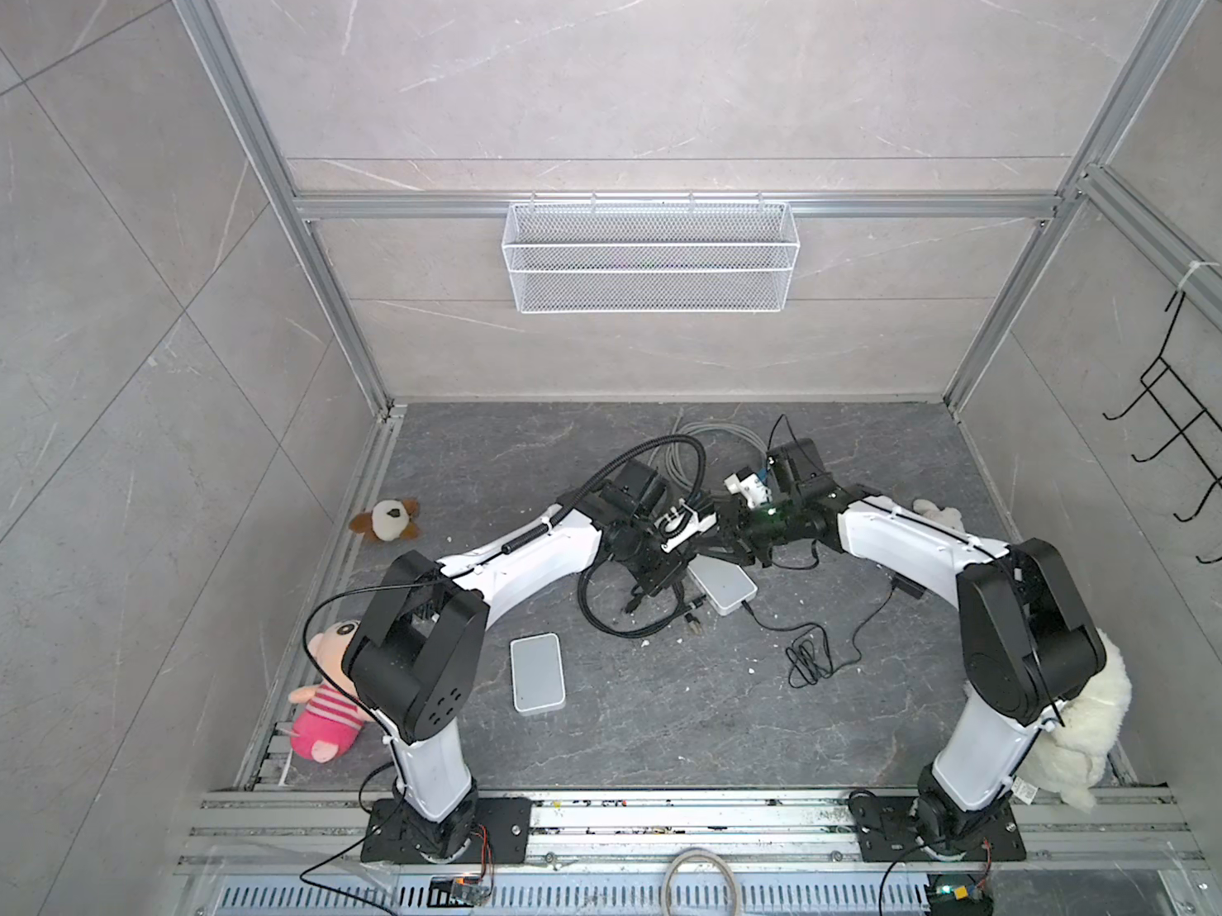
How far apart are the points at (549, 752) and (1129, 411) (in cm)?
91.7
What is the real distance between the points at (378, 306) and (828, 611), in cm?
94.7
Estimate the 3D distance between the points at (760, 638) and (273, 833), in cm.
69.2
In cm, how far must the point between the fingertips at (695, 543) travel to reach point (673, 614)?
12.6
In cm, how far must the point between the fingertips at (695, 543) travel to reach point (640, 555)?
14.7
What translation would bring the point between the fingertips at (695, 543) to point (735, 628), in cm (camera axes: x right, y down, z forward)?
6.5, 13.5, 3.7
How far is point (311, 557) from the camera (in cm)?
104.8
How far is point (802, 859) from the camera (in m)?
0.74
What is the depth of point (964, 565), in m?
0.53
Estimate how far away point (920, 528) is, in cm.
60.0
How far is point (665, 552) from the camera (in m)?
0.80
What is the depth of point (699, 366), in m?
1.20
